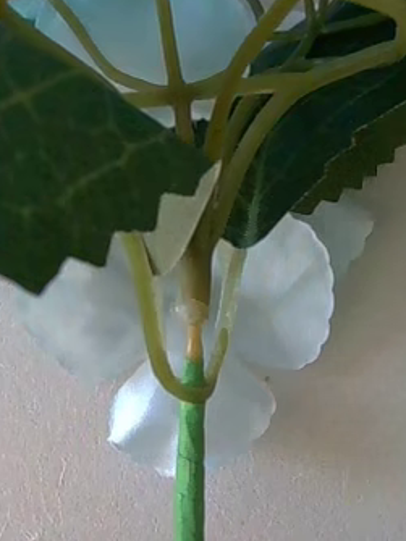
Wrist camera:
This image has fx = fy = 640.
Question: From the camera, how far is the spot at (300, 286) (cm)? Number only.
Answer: 12.2

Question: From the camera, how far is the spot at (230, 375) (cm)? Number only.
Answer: 12.0

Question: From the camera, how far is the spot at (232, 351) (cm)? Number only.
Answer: 12.2

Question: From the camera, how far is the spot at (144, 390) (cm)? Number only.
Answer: 11.4

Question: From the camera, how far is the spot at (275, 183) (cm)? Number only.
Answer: 9.7

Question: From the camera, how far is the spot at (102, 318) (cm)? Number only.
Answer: 11.3

